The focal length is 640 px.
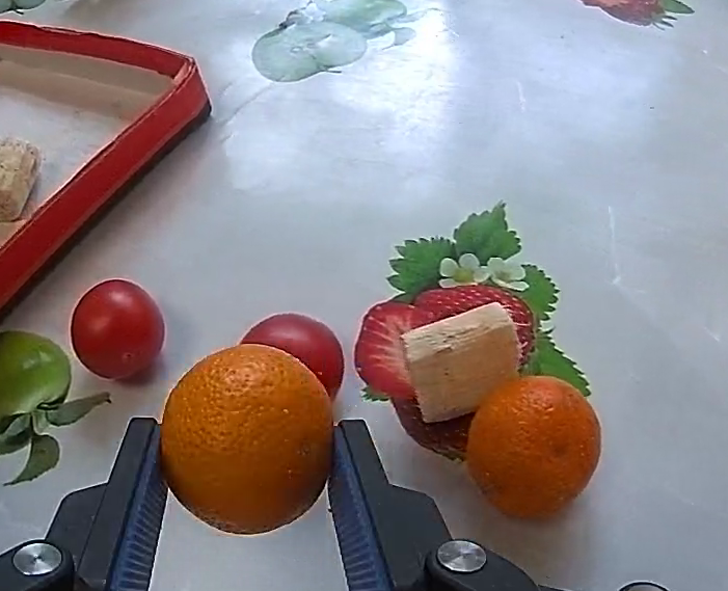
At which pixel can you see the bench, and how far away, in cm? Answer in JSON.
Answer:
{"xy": [434, 138], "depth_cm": 26.1}

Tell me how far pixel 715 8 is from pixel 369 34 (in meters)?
0.21

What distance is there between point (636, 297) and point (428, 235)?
0.256ft

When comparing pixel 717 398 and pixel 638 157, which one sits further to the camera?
pixel 638 157

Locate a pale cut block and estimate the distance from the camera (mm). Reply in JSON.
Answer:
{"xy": [462, 360], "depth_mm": 170}

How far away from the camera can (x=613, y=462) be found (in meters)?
0.17

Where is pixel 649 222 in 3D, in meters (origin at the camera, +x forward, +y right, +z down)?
(0.225, 0.110, -0.026)

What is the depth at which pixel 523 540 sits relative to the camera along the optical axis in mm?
165

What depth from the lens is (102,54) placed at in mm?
297

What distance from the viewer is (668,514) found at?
0.16m

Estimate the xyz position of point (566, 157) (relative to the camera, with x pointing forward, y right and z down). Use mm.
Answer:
(248, 84, -55)

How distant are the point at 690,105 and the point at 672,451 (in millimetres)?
170

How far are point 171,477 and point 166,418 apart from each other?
0.037 ft

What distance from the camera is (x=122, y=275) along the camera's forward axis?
232 millimetres

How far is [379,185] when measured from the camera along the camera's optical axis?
0.811 feet

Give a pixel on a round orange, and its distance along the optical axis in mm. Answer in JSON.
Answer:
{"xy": [248, 436], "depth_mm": 107}

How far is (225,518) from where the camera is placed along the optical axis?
0.11m

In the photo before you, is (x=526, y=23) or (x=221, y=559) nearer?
(x=221, y=559)

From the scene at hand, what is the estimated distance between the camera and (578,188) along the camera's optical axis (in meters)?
0.24

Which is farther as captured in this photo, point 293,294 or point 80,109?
point 80,109
